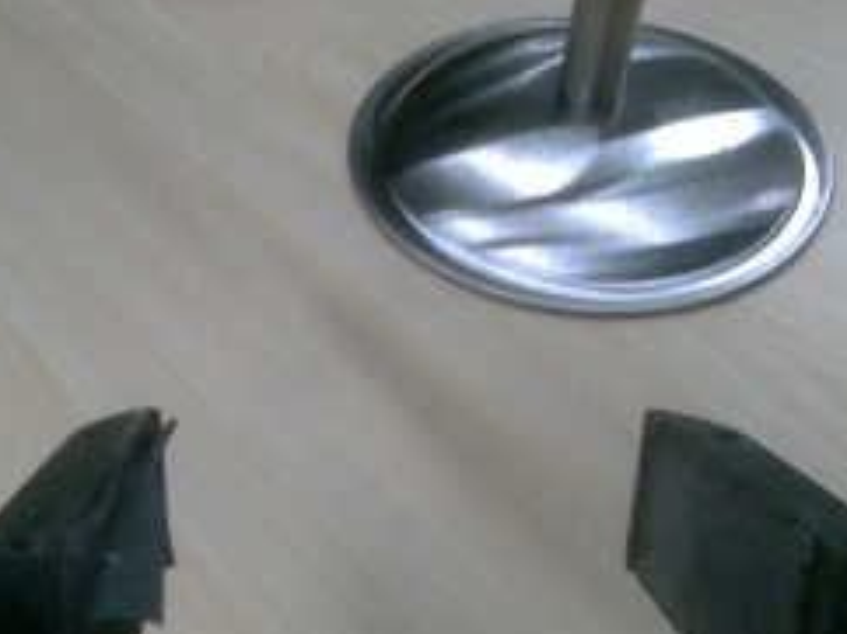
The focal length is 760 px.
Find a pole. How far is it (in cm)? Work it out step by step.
Location: (600, 40)
Endpoints: (569, 43), (628, 53)
Size in pixels = sqrt((628 - 569)**2 + (53 - 43)**2) = 60 px
True size ~ 1.7 cm
Distance = focal length * true size / size in pixels = 760 * 1.7 / 60 = 21.5 cm
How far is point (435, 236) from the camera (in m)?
0.219
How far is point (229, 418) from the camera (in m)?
0.193
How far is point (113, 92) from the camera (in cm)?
27.9
